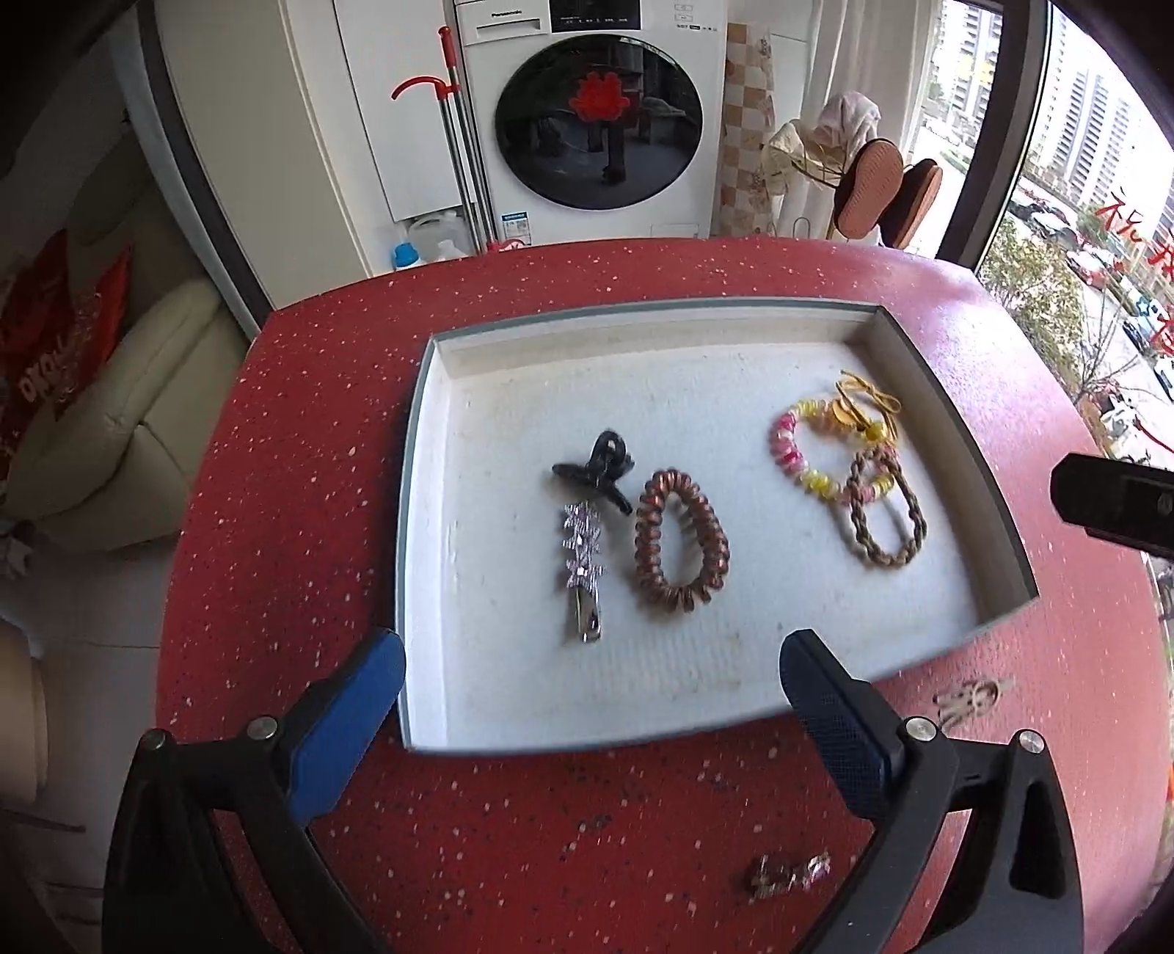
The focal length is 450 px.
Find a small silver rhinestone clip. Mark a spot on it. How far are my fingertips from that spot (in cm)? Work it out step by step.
Where the fingertips would meet: at (591, 619), depth: about 13.1 cm
Small silver rhinestone clip: at (580, 528), depth: about 19.8 cm
Forward = object depth - fingertip depth = 19.8 - 13.1 = 6.7 cm
Right of the fingertips: about -0.5 cm
Down from the fingertips: about -2.3 cm
Straight-line distance = sqrt(forward^2 + right^2 + down^2) = sqrt(6.7^2 + (-0.5)^2 + (-2.3)^2) = 7.1 cm
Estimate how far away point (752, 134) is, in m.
0.846
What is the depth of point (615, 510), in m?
0.205
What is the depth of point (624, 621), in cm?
18.1
